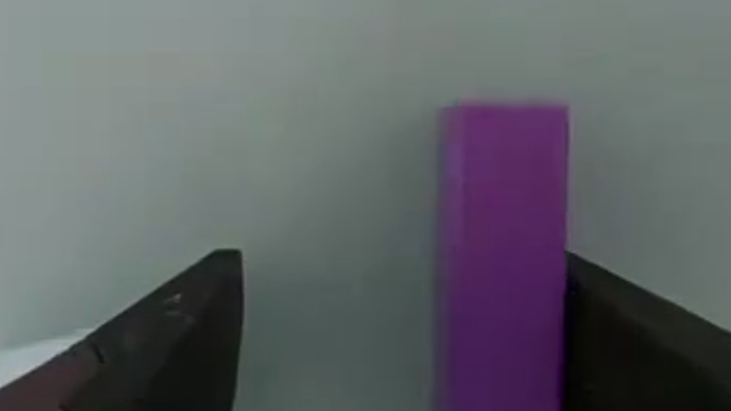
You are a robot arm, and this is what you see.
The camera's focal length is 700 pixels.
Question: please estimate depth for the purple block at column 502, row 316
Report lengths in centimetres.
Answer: approximately 9.4 centimetres

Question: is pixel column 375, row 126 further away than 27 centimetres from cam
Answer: no

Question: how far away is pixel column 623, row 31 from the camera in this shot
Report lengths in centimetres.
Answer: approximately 11.1 centimetres

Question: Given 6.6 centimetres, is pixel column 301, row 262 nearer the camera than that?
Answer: no

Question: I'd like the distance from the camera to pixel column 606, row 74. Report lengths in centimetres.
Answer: approximately 11.2 centimetres

